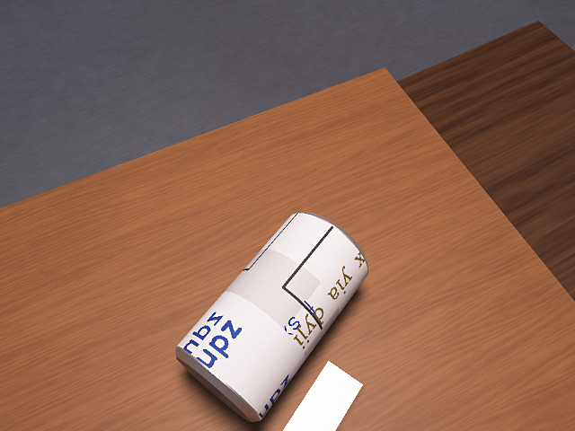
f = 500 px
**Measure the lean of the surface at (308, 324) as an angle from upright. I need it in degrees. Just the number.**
40

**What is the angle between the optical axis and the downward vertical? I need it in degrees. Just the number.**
30

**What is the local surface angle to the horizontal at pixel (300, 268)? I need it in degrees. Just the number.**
5

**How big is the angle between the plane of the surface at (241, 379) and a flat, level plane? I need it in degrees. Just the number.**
27

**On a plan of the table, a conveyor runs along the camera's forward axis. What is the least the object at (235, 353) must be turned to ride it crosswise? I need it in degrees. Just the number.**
53

